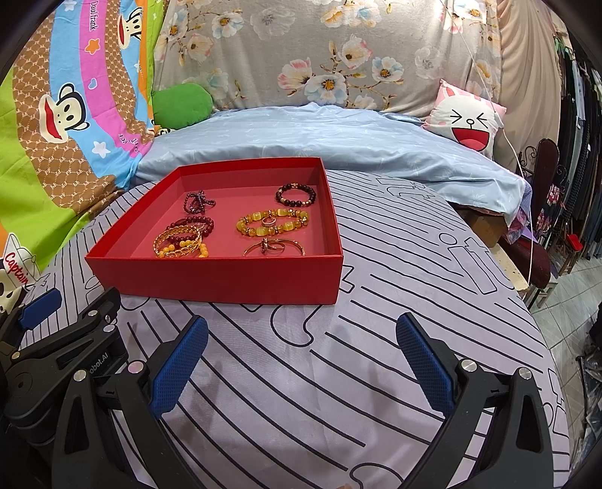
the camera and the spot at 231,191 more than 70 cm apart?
no

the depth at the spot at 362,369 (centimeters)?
about 13.9 cm

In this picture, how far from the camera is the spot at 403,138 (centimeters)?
about 62.1 cm

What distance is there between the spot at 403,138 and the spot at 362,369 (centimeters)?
about 70.9 cm

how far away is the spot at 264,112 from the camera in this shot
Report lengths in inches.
about 37.9 in

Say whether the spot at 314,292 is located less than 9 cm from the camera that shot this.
no

